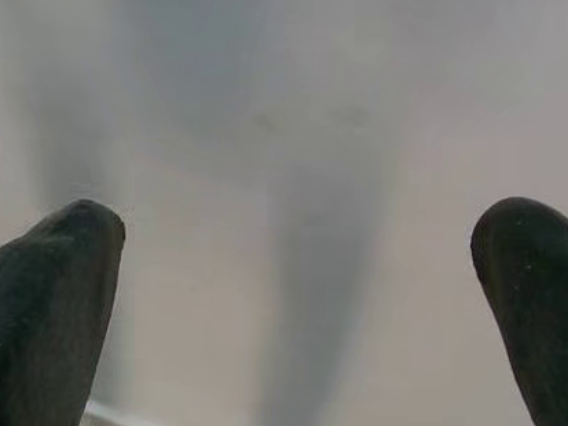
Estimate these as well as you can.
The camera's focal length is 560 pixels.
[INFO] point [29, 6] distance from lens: 473 millimeters
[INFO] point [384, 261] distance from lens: 509 millimeters
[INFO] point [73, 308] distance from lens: 76 millimeters
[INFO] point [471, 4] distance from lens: 363 millimeters
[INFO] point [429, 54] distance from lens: 391 millimeters
